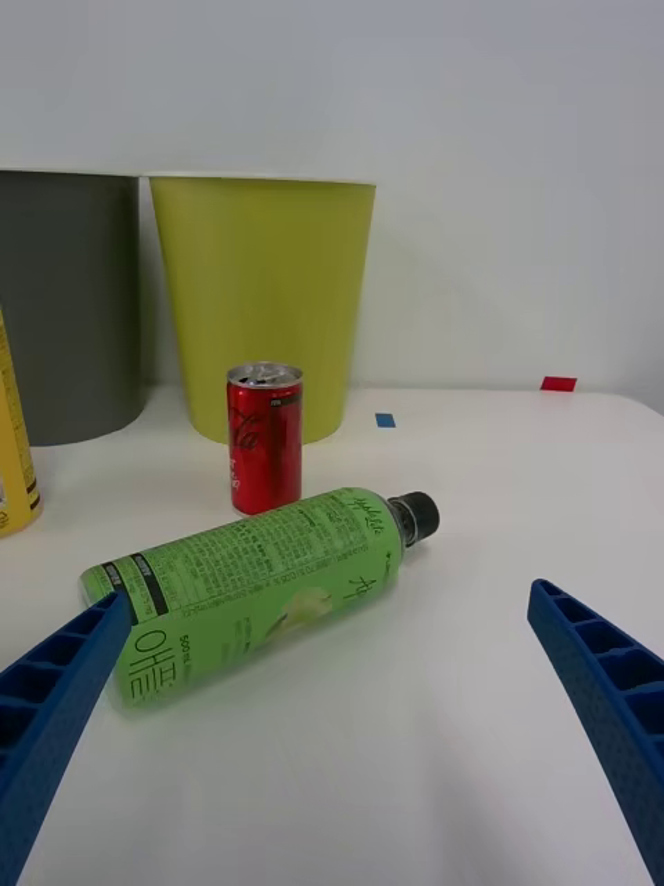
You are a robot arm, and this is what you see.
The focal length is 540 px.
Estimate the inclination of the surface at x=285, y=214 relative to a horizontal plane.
76 deg
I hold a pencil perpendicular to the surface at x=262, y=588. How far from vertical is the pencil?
55 deg
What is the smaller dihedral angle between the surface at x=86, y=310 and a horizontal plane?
85 deg
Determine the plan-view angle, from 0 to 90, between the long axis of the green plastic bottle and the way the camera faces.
54 deg
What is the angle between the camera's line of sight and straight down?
65 deg
